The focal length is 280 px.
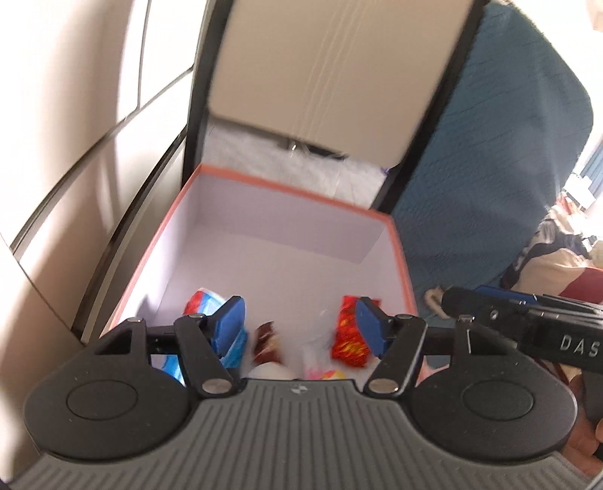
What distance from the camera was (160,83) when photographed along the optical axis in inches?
19.34

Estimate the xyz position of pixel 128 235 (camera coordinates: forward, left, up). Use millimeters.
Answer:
(533, 371, 7)

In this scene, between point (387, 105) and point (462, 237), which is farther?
point (462, 237)

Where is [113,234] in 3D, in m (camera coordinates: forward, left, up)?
(0.485, 0.377, 0.009)

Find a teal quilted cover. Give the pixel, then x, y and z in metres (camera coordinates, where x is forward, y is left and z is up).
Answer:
(490, 150), at (0.366, -0.295, 0.139)

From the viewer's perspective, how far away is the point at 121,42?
28.5 centimetres

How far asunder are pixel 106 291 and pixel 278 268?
337 millimetres

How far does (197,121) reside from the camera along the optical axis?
38.9 cm

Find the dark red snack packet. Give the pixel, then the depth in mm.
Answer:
[265, 339], 334 mm

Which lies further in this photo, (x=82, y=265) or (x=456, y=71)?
(x=82, y=265)

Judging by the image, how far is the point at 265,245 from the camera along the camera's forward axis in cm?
48.6

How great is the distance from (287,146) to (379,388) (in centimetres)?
168.6

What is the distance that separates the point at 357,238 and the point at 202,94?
33.6 centimetres

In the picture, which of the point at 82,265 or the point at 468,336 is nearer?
the point at 468,336

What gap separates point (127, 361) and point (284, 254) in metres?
0.424

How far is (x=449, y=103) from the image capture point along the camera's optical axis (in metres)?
0.330

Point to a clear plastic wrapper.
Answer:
(316, 346)

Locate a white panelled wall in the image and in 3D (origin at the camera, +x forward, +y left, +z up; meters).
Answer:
(75, 112), at (0.260, 0.299, 0.167)

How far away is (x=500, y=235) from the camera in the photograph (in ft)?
1.536

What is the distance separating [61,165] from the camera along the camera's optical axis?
26.8cm

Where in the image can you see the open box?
(399, 241)

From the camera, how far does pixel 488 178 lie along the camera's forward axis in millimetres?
396
